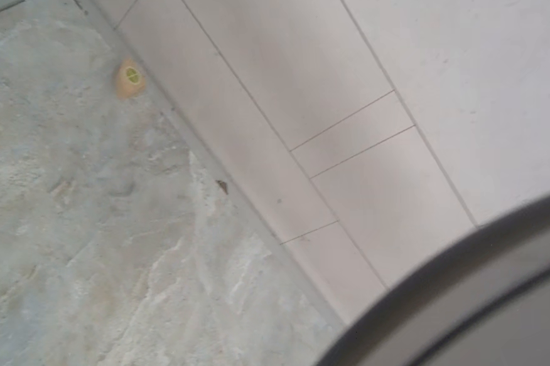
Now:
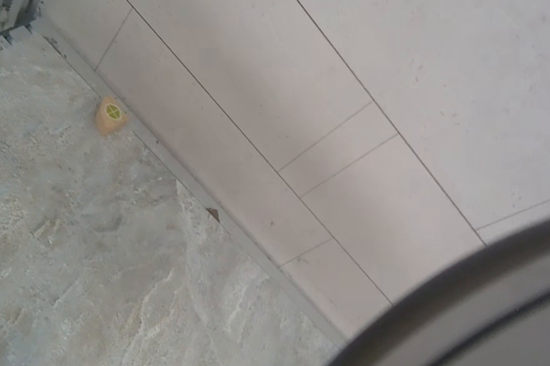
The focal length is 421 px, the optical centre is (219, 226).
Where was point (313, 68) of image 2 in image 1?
[337, 51]
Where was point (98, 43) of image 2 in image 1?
[121, 2]
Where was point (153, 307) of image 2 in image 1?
[161, 273]
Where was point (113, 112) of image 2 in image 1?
[133, 76]
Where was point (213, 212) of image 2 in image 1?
[223, 184]
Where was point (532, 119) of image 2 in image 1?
[548, 124]
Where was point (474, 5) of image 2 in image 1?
[507, 5]
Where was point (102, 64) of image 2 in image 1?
[122, 24]
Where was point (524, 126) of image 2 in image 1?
[539, 130]
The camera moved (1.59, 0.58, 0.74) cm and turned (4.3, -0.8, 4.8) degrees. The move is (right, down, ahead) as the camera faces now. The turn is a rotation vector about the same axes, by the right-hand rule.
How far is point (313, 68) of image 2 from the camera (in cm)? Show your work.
Match in image 1: (337, 51)
Lens distortion: small, but non-square pixels can throw off triangulation
Estimated depth ≈ 38.2 cm
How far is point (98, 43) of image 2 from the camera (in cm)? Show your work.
Match in image 1: (121, 2)
Lens distortion: small, but non-square pixels can throw off triangulation
Estimated depth ≈ 45.3 cm
